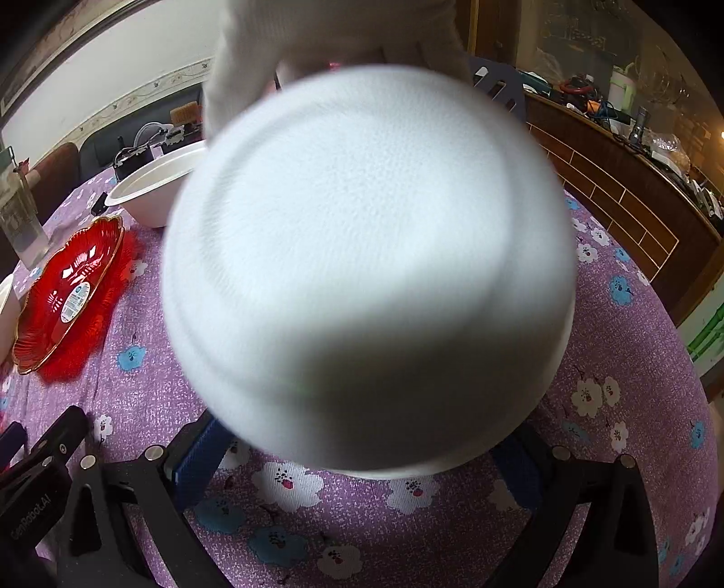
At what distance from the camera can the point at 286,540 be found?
77 millimetres

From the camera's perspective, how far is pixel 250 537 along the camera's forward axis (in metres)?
0.076

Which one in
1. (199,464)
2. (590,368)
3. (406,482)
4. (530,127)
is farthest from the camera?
(530,127)

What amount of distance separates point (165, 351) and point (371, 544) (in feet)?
0.449

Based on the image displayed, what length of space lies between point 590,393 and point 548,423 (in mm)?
39

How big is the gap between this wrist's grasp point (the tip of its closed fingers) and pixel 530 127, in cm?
101.2

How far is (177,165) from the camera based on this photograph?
20.9 cm

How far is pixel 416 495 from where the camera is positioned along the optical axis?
0.090 m

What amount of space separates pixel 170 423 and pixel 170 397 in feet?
0.045

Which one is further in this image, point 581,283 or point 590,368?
point 581,283

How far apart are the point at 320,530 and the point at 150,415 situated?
0.317ft

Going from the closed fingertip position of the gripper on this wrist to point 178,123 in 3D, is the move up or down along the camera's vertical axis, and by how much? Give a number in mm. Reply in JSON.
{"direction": "up", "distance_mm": 245}

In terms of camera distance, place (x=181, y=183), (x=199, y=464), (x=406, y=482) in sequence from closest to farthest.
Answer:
(x=199, y=464), (x=406, y=482), (x=181, y=183)

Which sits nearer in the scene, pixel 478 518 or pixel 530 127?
pixel 478 518

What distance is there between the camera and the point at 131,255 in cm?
17.4

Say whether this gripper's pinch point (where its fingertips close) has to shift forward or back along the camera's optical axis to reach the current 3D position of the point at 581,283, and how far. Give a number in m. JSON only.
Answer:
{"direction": "forward", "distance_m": 0.026}

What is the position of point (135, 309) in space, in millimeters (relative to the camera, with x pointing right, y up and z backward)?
(-147, 2, -141)

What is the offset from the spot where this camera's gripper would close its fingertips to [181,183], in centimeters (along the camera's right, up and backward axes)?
(-12.3, 12.6, -2.0)

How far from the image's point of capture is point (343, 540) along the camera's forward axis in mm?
79

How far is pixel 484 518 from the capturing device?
8.0cm

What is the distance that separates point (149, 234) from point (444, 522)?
0.938ft

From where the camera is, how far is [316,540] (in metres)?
0.078

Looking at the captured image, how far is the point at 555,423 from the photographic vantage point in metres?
0.102

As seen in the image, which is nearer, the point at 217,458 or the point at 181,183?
the point at 217,458

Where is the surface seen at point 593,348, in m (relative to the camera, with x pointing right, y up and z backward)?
(0.146, -0.022, -0.125)

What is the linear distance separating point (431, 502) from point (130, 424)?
0.480 ft

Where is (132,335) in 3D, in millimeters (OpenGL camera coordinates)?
(-138, -14, -130)
